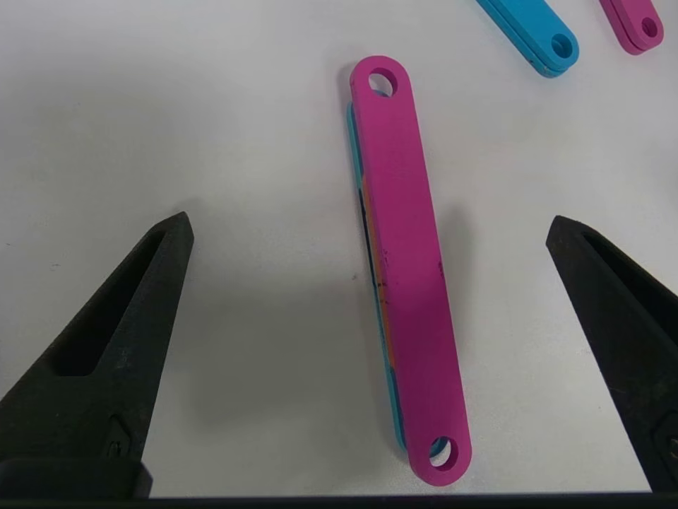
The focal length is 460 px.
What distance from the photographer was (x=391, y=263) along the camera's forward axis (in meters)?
0.134

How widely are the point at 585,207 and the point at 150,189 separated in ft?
0.516

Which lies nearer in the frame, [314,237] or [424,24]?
[314,237]

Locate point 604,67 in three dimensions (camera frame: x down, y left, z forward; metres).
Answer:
(-0.079, -0.112, 0.189)

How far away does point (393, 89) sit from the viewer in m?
0.144

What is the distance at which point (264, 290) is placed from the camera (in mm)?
134

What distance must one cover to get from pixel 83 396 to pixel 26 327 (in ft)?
0.193

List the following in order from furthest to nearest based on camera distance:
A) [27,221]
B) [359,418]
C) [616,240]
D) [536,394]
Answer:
1. [616,240]
2. [536,394]
3. [359,418]
4. [27,221]

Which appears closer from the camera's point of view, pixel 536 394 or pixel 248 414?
pixel 248 414

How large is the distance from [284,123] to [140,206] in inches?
1.97

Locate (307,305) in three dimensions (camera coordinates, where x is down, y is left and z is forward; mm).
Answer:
(15, 9, 138)

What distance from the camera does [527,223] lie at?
16.8cm

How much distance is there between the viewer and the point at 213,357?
0.127m

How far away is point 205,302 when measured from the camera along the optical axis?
5.06 inches

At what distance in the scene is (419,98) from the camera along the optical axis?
160 mm

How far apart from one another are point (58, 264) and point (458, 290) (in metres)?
0.120

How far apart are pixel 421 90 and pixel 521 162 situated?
4.7 cm

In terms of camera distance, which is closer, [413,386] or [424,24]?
[413,386]

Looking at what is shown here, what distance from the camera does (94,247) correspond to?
0.398 feet

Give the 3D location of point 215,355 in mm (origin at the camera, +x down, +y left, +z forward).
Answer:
(28, 34, 127)

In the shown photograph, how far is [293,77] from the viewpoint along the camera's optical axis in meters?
0.146

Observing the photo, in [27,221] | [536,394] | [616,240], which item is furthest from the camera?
[616,240]

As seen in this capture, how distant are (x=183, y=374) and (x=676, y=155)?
0.217 metres
